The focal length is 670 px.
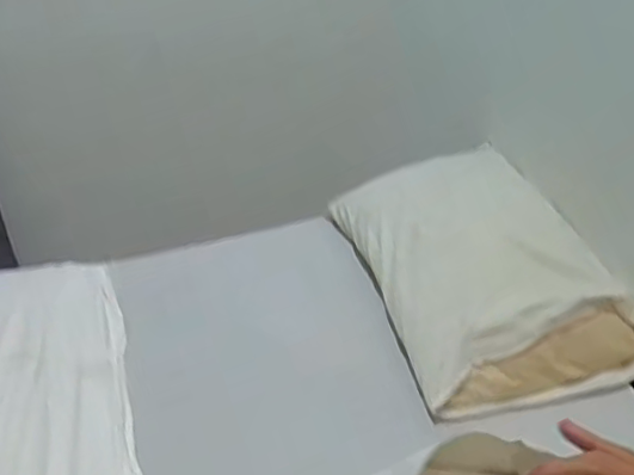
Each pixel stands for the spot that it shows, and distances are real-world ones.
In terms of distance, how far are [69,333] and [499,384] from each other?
760 mm

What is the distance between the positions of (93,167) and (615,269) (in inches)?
49.66

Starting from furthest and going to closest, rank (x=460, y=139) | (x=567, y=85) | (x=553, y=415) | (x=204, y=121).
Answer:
(x=204, y=121) > (x=460, y=139) > (x=567, y=85) > (x=553, y=415)

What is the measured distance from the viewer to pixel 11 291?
129.0 centimetres

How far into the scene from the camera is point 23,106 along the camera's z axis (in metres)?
1.636

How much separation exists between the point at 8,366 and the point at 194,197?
0.724 m

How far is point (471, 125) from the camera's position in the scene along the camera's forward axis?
4.748 feet

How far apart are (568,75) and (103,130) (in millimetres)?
1118

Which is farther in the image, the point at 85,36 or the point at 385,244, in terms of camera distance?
the point at 85,36

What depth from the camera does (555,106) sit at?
1.232 metres

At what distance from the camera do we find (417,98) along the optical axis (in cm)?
148.3

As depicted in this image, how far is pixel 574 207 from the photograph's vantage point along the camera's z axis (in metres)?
1.271

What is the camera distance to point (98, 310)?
4.148 feet

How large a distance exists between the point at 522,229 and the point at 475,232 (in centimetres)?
8.5

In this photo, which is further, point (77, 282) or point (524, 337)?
point (77, 282)

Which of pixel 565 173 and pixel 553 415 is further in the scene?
pixel 565 173

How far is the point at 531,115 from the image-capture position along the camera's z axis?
1.292 meters

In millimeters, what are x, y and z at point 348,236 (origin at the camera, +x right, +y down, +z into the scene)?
(65, -1, 1426)

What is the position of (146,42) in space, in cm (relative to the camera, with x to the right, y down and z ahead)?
(-41.2, -47.2, 159.8)

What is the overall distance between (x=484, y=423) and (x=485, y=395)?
42mm

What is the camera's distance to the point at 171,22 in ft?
5.183

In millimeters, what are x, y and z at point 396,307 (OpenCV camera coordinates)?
(143, 125, 1209)

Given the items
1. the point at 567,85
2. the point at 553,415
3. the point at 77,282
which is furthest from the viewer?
the point at 77,282
